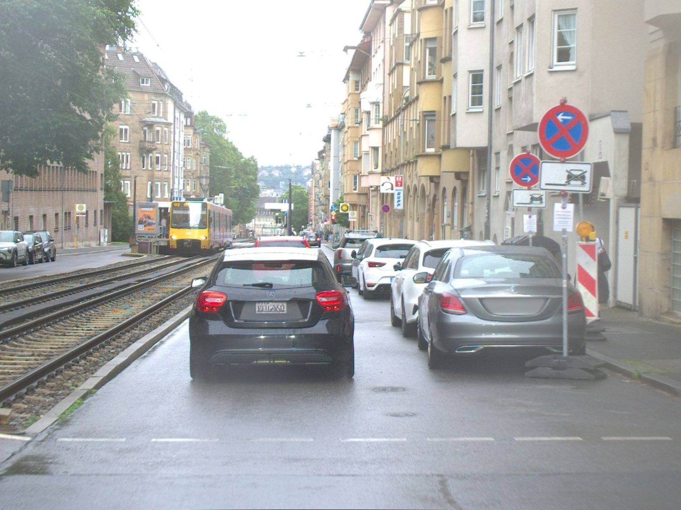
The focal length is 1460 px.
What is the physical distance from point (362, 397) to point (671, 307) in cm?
1201

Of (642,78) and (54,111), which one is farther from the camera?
(54,111)

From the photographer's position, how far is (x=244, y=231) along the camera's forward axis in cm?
1481

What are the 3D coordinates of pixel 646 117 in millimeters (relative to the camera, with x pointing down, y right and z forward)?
(-2951, 6585, 31474)

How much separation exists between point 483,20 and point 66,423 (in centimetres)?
3725

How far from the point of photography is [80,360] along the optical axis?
18.4m

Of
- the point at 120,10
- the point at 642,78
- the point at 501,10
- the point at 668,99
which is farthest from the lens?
the point at 120,10

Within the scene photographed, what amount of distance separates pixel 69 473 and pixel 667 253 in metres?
17.5

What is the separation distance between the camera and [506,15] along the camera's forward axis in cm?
4666

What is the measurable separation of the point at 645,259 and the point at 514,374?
40.4ft

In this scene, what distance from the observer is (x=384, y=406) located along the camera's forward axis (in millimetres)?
13221

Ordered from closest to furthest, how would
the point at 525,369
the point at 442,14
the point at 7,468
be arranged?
the point at 7,468, the point at 525,369, the point at 442,14

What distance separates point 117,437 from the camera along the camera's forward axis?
36.5 ft

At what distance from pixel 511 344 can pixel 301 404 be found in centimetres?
266

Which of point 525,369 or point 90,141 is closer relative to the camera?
point 525,369

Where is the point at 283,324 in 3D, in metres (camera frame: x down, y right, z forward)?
(0.70, -0.58, 14.83)

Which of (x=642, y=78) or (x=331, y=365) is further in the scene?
(x=642, y=78)

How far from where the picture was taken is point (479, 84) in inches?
1871

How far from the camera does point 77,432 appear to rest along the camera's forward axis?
11472 millimetres

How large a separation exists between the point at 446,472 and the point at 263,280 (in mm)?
5545

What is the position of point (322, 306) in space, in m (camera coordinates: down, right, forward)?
(0.53, -0.18, 14.90)

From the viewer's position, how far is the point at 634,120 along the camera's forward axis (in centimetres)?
2914

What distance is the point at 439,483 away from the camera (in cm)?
916
